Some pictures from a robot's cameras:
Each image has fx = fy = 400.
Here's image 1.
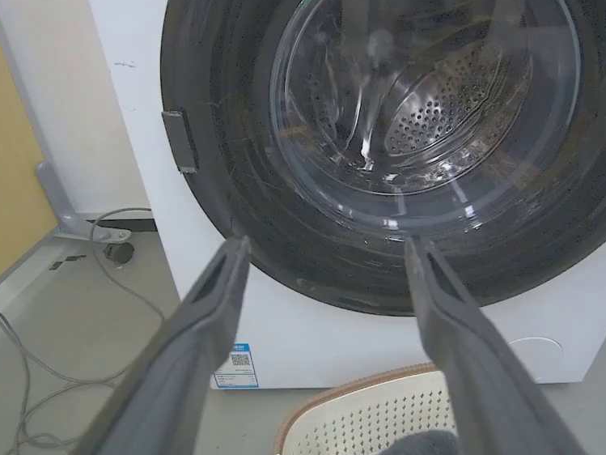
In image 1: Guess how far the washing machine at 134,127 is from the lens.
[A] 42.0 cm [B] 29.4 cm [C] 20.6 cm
A
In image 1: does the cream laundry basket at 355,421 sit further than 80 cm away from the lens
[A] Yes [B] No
B
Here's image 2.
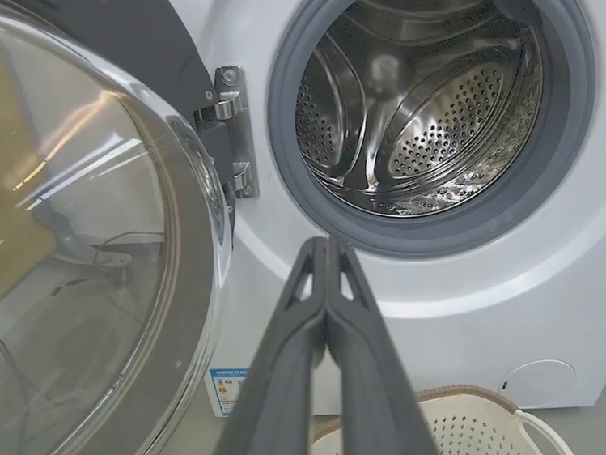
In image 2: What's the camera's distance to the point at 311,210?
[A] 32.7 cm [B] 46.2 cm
B
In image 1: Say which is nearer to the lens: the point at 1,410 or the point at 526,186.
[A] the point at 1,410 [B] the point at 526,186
B
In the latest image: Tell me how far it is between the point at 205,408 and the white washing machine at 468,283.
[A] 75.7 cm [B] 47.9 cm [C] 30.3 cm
B
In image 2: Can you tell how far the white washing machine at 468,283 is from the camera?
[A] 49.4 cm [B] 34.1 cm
A
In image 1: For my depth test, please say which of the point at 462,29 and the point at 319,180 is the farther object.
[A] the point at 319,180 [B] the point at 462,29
A
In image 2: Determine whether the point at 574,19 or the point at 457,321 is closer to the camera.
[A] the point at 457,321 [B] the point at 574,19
B
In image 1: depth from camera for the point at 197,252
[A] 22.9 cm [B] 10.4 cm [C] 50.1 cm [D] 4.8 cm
C
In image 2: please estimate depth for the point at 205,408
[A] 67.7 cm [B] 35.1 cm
A
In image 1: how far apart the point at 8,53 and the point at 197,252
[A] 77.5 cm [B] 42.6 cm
A
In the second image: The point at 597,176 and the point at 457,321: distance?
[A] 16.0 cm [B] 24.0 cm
B
